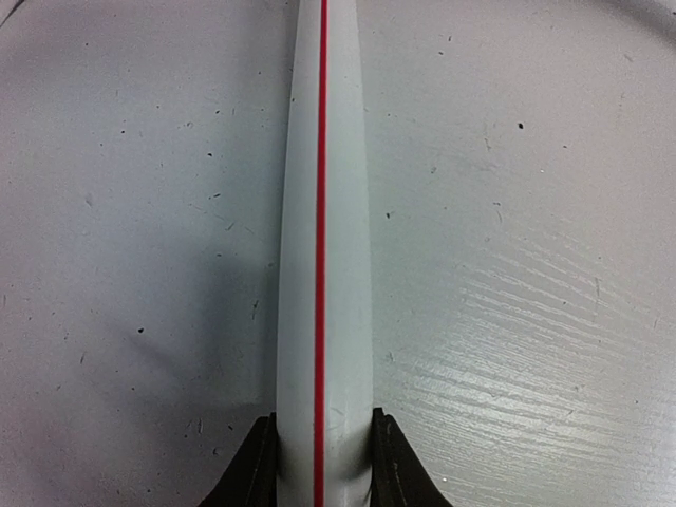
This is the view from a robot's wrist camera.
Question: What depth does the camera see point x=597, y=219 at?
Options: 10.7 centimetres | 6.0 centimetres | 3.4 centimetres | 1.9 centimetres
Answer: 10.7 centimetres

Question: At what distance from the camera does point x=353, y=408 appear?
Options: 18.2 centimetres | 8.7 centimetres | 12.6 centimetres
Answer: 8.7 centimetres

Question: Distance of point x=372, y=340 from the lens?
Options: 21.6 centimetres | 4.9 centimetres | 45.0 centimetres | 10.3 centimetres
Answer: 10.3 centimetres

Question: Say the depth of point x=540, y=250.
Options: 5.7 centimetres | 10.6 centimetres
Answer: 10.6 centimetres

Question: In this picture, how far from the camera is point x=532, y=185?
Options: 11.4 centimetres | 22.2 centimetres
Answer: 11.4 centimetres

Question: What's the depth of point x=618, y=242 in this frame?
Options: 2.2 centimetres | 10.4 centimetres | 4.8 centimetres | 1.0 centimetres
Answer: 10.4 centimetres

